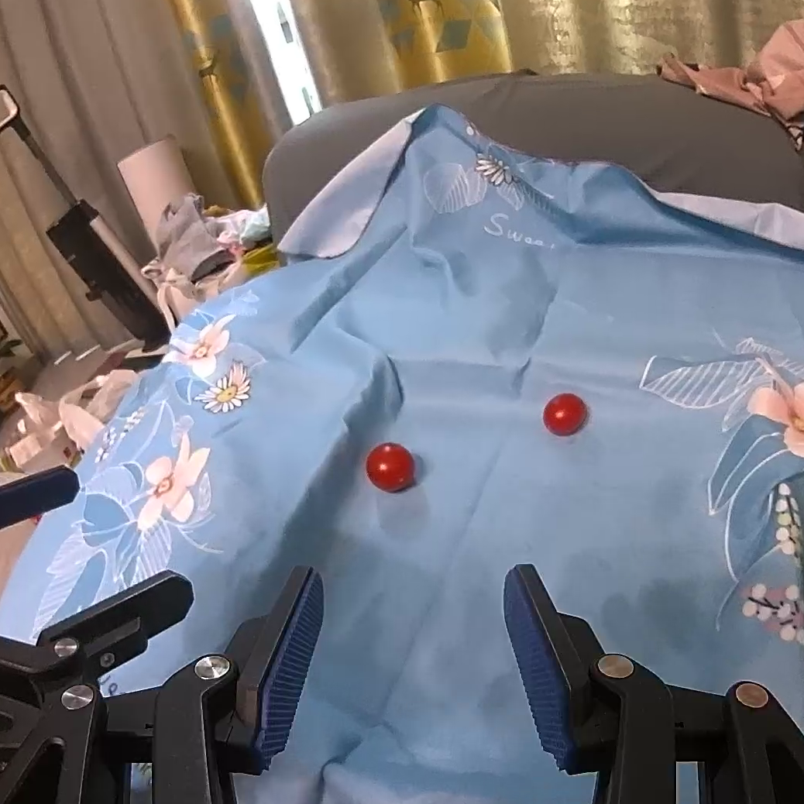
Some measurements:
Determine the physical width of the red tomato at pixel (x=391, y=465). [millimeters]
approximately 31 mm

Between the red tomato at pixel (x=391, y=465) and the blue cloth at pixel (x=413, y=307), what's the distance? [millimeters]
approximately 215 mm

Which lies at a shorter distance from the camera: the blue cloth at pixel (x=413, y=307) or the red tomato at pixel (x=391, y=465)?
the red tomato

